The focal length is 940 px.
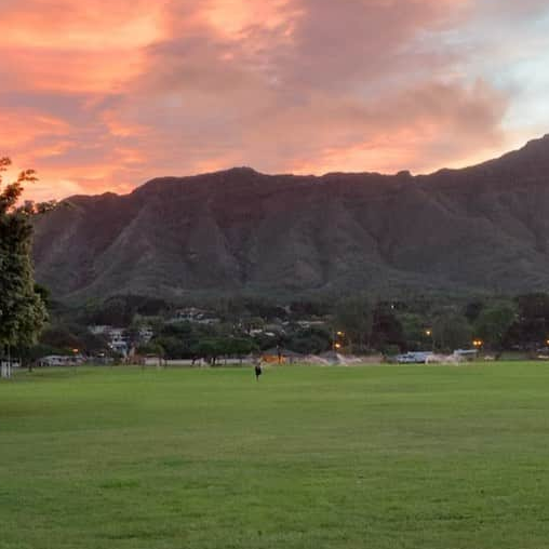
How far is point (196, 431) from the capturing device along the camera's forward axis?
24.3 meters

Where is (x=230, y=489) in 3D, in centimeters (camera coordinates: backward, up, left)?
(-1398, -320, 65)

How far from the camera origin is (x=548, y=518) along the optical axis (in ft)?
37.6

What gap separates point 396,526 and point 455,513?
1.09 meters

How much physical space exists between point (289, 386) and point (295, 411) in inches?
859

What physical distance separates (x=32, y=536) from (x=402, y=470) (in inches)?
268

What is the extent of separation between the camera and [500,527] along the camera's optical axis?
10.9m

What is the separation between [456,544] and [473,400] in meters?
26.4

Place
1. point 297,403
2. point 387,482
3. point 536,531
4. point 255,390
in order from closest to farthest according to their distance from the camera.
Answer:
1. point 536,531
2. point 387,482
3. point 297,403
4. point 255,390

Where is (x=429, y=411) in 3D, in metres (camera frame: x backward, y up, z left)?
(-29.96, -4.37, -4.95)

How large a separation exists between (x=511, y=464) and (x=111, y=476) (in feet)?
22.5

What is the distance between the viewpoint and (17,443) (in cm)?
2199

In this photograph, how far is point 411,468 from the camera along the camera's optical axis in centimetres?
1584

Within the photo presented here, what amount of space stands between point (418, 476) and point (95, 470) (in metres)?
5.61

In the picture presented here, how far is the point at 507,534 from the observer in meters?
10.6

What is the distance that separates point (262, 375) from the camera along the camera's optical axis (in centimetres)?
7771

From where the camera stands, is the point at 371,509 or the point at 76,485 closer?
the point at 371,509

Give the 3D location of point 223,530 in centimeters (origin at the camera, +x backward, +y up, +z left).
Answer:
(-1100, -300, 60)

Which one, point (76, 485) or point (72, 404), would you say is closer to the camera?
point (76, 485)

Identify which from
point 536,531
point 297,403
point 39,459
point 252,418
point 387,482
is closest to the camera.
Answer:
point 536,531

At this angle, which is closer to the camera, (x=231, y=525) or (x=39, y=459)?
(x=231, y=525)

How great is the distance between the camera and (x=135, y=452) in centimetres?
1943

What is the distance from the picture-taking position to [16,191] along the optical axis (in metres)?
24.2
